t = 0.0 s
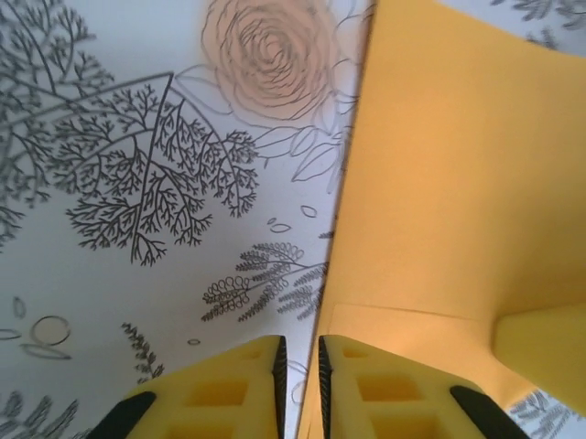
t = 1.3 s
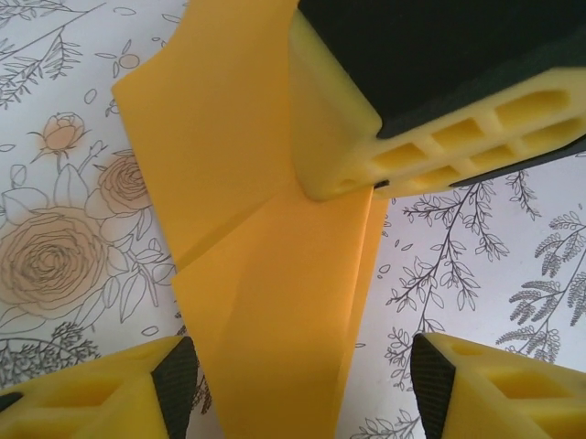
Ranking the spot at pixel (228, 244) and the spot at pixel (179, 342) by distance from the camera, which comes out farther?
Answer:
spot at pixel (228, 244)
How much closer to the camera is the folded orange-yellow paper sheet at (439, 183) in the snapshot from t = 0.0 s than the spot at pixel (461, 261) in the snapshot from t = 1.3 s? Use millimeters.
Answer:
23
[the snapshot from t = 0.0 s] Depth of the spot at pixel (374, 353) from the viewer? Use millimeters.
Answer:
77
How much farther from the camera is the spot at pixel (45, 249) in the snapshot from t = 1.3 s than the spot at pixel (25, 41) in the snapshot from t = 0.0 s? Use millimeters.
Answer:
56
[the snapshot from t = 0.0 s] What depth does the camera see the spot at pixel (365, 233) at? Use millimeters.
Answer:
116
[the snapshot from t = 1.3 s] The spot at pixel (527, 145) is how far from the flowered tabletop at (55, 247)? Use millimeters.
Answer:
152
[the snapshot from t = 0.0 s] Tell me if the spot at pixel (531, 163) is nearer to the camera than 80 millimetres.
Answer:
no
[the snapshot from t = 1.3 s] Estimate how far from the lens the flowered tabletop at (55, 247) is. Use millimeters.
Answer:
132
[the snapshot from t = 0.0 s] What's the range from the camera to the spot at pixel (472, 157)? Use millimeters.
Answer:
129
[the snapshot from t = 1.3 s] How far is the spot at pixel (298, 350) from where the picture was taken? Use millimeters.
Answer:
115
